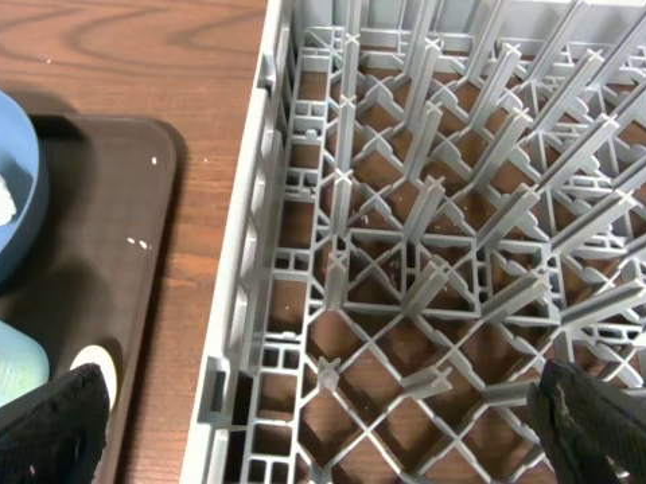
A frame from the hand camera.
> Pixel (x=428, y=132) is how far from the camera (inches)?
approx. 11.1 inches
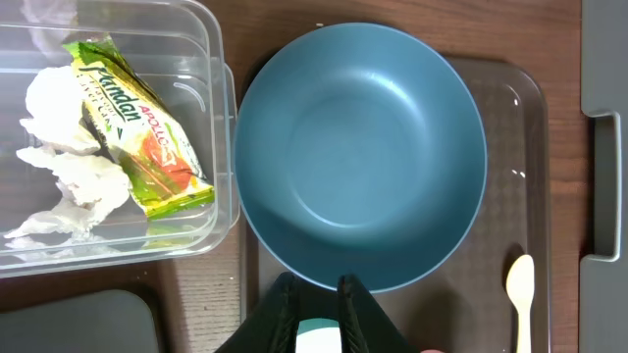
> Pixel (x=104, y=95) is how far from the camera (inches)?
approx. 8.4 inches
